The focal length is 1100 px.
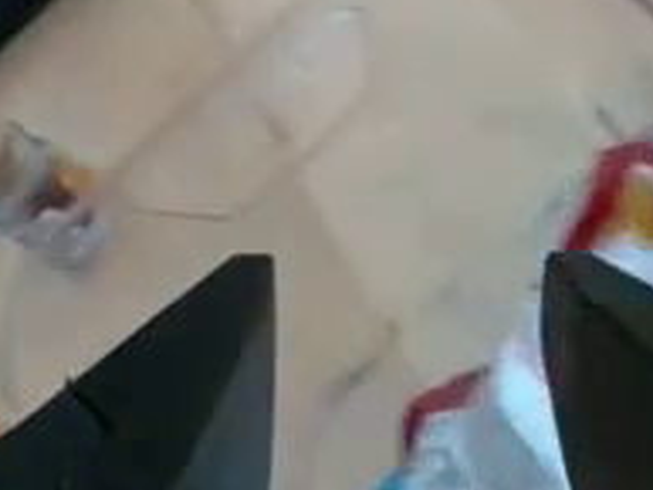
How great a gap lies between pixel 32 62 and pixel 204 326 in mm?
482

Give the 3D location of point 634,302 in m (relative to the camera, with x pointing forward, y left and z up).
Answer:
(0.094, -0.026, -0.005)

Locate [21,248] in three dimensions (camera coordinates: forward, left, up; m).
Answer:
(0.473, 0.132, -0.001)

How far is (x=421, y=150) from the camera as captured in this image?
14.37 inches

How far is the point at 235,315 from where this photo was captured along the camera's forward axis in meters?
0.089

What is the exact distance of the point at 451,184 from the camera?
0.351 metres

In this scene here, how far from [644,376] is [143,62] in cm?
42.2

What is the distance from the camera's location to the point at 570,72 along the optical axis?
13.51 inches

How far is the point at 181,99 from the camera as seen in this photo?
455mm

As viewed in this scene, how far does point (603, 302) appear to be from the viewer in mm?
93

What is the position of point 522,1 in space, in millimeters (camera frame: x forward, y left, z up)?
(368, -67, 83)

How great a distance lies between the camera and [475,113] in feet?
1.174

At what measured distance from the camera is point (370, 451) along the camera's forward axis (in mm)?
325

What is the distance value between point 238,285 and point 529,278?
9.14 inches

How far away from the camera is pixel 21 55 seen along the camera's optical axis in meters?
0.550

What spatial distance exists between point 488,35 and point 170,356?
0.307 m

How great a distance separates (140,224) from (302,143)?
0.258 feet
